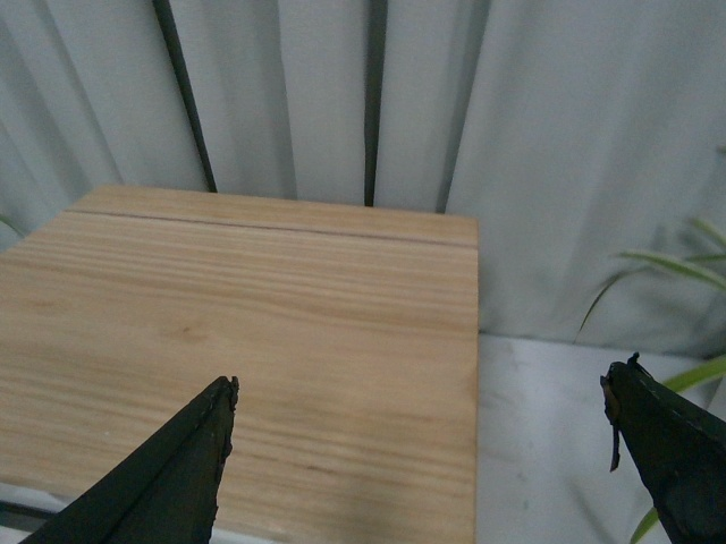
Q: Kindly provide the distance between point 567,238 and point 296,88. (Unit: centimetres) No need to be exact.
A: Approx. 29 centimetres
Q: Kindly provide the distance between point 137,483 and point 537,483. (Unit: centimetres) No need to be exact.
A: Approx. 43 centimetres
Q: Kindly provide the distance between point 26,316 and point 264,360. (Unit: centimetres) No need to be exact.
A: Approx. 16 centimetres
